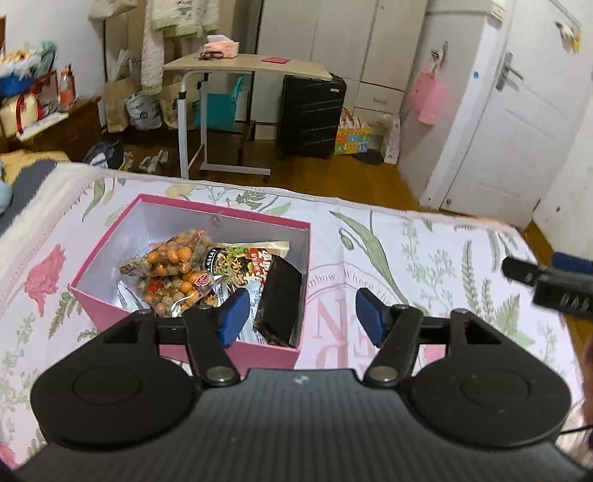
Going by depth from the camera, is point (418, 100) the nearer one relative to point (499, 137)?
no

Checking: how far is point (468, 336) from my camera right now? Measure in centimeters.
about 7.7 cm

Say the depth of point (182, 330). Measure in centimeters.
about 8.9 cm

